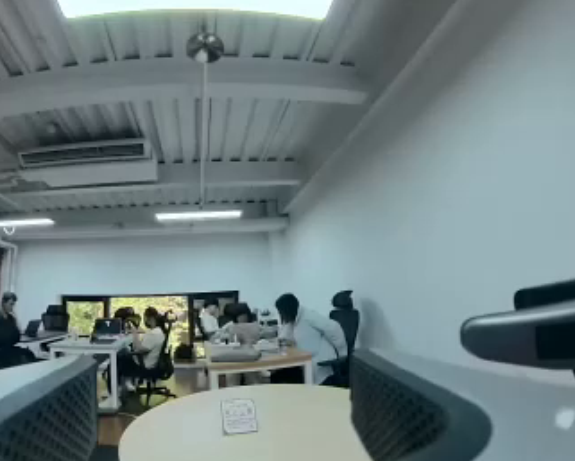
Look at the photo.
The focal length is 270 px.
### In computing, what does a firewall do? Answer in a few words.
Filters network traffic.

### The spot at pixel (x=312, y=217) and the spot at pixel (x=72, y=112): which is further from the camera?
the spot at pixel (x=312, y=217)

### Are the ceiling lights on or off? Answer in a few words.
They are on.

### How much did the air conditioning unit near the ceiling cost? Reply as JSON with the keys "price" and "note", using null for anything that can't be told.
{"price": null, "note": "The photo doesn't show what the unit cost."}

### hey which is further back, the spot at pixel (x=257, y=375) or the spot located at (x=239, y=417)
the spot at pixel (x=257, y=375)

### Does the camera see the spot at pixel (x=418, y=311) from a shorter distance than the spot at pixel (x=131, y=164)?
yes

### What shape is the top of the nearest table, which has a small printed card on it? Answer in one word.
Round

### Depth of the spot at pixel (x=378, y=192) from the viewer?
~2.28m

